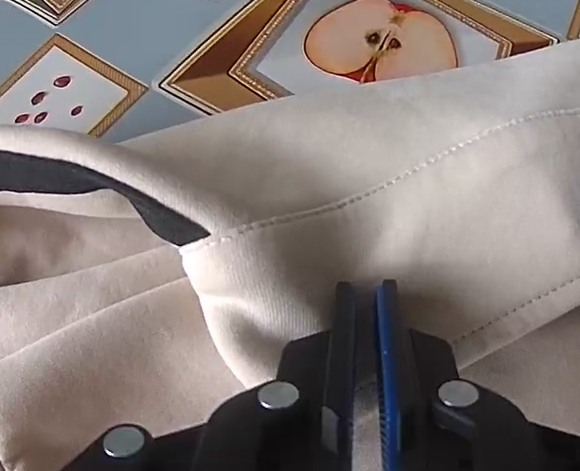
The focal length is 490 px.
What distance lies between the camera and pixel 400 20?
20.0 centimetres

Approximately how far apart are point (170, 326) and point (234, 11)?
0.14 meters

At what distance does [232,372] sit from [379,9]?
16.8cm

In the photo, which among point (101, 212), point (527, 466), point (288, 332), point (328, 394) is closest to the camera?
point (527, 466)

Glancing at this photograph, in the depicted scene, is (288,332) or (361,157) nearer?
(288,332)

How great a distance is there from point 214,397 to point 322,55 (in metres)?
0.14

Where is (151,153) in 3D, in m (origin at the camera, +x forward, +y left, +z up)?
(0.146, 0.043, 0.024)

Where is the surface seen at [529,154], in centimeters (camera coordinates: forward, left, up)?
(13.8, -7.4, 2.4)

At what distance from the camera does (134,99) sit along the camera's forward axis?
0.18 metres

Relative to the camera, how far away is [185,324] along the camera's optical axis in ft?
0.42

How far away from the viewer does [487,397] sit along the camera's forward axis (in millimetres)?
78

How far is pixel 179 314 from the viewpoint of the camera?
5.09 inches

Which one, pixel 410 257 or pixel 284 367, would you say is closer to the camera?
pixel 284 367

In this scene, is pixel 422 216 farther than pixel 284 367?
Yes

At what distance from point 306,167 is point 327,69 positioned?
6.3 cm

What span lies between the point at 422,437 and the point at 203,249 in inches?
2.73

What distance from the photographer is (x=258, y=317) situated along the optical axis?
0.12m

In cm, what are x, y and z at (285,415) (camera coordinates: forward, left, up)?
(7.9, 0.1, -3.0)

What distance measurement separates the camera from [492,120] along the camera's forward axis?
14.8 cm

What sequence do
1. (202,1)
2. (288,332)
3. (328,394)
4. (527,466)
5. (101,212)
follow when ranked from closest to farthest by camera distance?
(527,466) < (328,394) < (288,332) < (101,212) < (202,1)

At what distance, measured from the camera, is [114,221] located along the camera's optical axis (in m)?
0.15

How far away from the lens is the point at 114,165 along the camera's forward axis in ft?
0.41

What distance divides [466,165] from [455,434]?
3.47 inches
